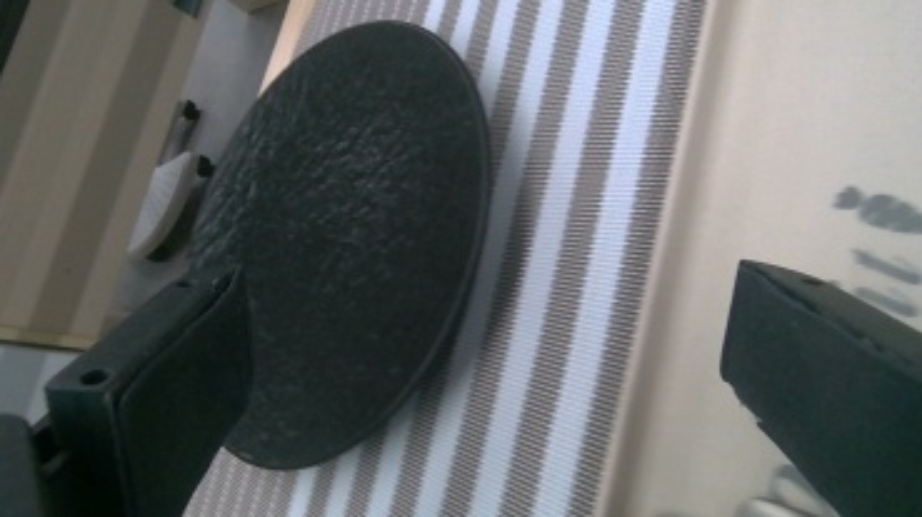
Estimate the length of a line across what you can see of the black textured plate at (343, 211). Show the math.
Real size ≈ 19.4 cm
Edge pixels: (268, 465), (405, 26)
Size in pixels = √((405 - 268)² + (465 - 26)²) = 460 px
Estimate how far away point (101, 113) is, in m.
1.135
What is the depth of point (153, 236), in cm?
165.9
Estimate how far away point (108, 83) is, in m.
1.139
